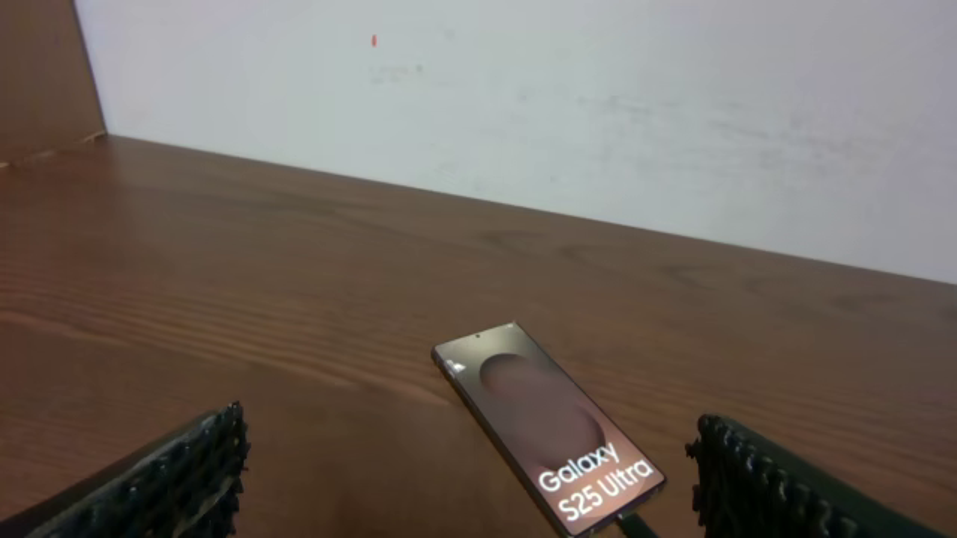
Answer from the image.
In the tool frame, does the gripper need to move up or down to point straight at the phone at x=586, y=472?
Go down.
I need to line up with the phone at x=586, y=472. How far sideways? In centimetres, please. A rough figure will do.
I'd say 6 cm right.
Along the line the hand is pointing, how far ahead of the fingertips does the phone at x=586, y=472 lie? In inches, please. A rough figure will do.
The phone at x=586, y=472 is 5 in ahead.
